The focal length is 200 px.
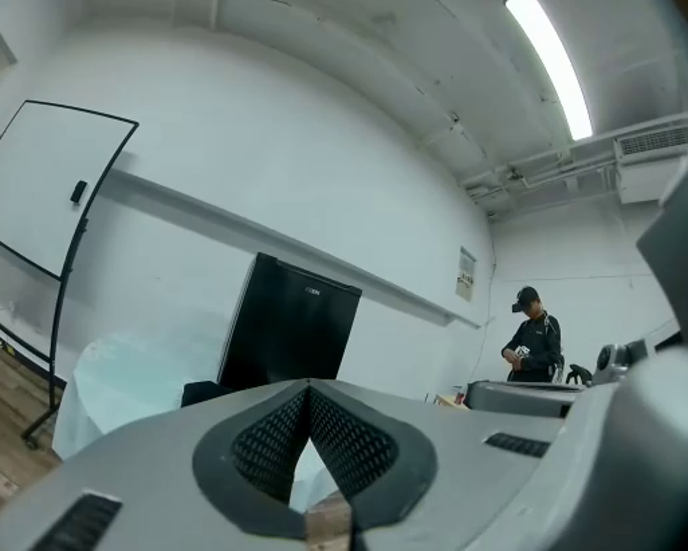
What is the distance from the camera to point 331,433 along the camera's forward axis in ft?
0.251

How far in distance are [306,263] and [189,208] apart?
808 millimetres

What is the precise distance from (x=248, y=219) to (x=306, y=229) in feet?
1.121

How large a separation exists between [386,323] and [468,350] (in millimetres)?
1586

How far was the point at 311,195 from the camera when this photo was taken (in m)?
1.196

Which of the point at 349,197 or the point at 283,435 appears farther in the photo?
the point at 349,197

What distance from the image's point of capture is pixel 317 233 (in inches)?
47.43

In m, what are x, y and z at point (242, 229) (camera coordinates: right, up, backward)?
(-0.608, 0.281, -1.099)

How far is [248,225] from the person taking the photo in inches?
42.97

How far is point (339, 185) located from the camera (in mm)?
1308

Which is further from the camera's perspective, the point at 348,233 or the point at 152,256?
the point at 348,233

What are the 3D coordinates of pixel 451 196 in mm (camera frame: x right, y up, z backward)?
(1194, 858, -2069)

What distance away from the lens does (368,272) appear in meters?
1.424

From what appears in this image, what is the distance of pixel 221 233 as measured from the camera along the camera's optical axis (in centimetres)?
103.6

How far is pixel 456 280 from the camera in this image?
201.0cm

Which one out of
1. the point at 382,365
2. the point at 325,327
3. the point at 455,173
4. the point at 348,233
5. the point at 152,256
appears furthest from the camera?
the point at 455,173

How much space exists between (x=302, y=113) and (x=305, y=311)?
4.565 feet

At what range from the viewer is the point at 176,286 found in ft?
2.922

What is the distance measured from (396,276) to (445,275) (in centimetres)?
69.4

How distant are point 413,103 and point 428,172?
66.0 centimetres

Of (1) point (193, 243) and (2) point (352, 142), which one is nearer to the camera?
(1) point (193, 243)

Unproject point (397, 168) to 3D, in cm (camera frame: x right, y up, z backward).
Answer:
(48.0, 91.5, -162.6)

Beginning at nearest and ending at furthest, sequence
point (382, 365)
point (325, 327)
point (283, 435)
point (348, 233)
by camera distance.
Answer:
point (283, 435) < point (325, 327) < point (348, 233) < point (382, 365)
